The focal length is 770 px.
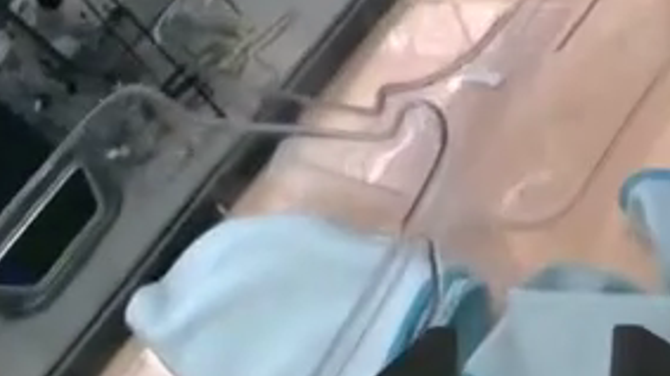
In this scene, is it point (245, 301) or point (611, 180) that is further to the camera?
point (245, 301)

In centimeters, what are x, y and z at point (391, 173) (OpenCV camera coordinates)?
(3.3, -0.8, 43.4)

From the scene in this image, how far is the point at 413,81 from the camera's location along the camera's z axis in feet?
1.574

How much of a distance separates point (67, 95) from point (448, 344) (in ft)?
10.892

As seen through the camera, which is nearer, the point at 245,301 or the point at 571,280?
the point at 571,280

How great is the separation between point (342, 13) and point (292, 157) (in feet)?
0.379

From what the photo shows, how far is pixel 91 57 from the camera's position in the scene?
129.24 inches

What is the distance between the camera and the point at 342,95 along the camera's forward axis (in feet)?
1.693

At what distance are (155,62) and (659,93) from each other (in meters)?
2.753

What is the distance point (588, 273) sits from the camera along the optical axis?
10.95 inches

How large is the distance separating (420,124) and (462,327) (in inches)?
6.69

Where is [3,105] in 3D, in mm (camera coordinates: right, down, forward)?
(-917, -229, 2361)

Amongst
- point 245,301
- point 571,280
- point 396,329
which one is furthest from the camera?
point 245,301

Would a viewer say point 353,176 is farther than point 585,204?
Yes

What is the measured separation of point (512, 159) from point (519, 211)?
0.036m

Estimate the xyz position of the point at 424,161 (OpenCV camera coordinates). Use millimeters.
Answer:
(51, -14, 423)

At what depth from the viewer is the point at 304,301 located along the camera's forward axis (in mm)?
368

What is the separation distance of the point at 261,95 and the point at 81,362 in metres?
0.200

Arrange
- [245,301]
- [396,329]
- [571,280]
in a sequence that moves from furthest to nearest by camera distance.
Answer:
[245,301], [396,329], [571,280]

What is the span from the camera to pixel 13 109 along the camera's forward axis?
7.789ft

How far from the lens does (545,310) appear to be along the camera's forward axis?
0.785 ft

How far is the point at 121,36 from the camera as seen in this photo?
3.246 metres

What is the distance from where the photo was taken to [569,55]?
0.408 metres
